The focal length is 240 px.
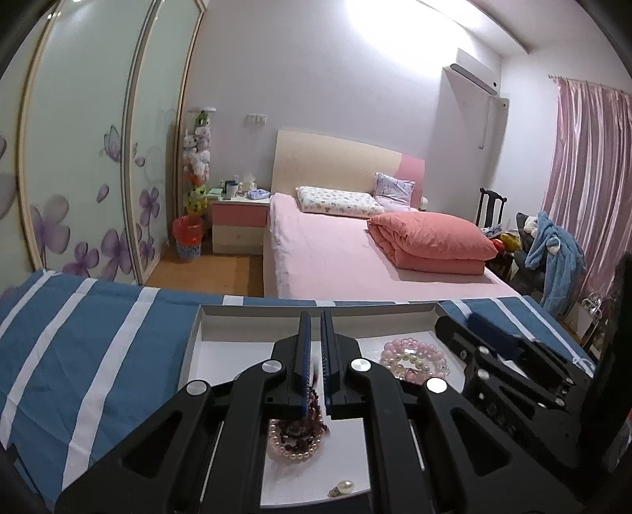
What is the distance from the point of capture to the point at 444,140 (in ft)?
6.611

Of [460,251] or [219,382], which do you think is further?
[460,251]

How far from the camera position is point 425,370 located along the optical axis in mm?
220

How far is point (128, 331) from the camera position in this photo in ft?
0.681

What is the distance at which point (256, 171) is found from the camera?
74.30 inches

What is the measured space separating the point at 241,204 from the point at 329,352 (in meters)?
1.726

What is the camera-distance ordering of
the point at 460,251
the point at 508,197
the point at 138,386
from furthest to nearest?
the point at 508,197
the point at 460,251
the point at 138,386

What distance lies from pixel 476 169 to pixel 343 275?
2365 mm

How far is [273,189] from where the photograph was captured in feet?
6.288

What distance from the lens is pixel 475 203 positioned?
2394 mm

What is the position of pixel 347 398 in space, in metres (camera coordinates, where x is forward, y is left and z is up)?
(0.063, -0.010, -0.042)

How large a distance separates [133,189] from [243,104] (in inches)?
43.24

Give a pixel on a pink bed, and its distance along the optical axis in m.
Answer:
(356,245), 1.288 m

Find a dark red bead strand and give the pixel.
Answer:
(314, 411)

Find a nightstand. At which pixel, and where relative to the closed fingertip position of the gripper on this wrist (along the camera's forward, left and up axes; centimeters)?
(239, 225), offset (160.9, 55.9, 26.1)

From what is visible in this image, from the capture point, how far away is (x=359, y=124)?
185.3cm

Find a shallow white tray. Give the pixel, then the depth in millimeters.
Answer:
[221, 316], 244 millimeters

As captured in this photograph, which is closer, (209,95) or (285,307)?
(285,307)

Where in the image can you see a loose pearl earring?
(344,487)

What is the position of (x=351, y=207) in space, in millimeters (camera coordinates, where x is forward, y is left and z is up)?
(1683, -255, 343)

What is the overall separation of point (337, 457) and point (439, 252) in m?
1.115

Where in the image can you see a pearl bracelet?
[294, 449]

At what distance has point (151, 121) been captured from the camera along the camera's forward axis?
3.586 ft
